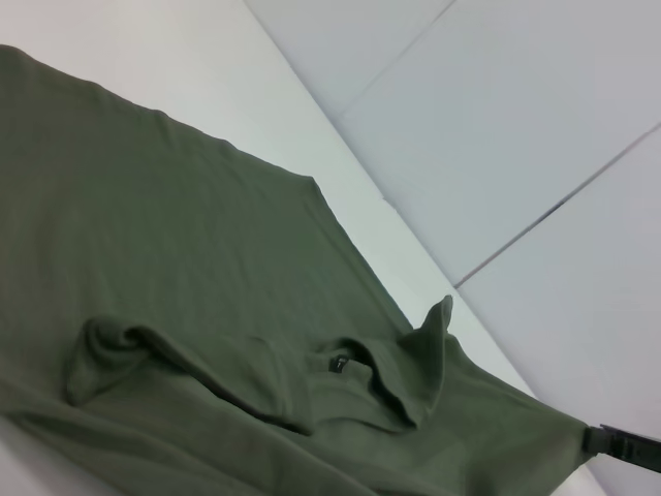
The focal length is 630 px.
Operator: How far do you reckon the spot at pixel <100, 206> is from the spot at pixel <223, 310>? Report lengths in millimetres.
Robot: roughly 99 millimetres
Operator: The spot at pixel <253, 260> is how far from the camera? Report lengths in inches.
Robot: roughly 19.1 inches
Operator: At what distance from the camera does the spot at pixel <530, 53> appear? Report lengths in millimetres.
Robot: roughly 980 millimetres
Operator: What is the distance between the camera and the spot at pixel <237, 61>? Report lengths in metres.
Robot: roughly 0.898 metres
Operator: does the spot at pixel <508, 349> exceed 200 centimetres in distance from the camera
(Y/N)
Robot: N
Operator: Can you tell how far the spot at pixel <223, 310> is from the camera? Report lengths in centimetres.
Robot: roughly 40.7 centimetres
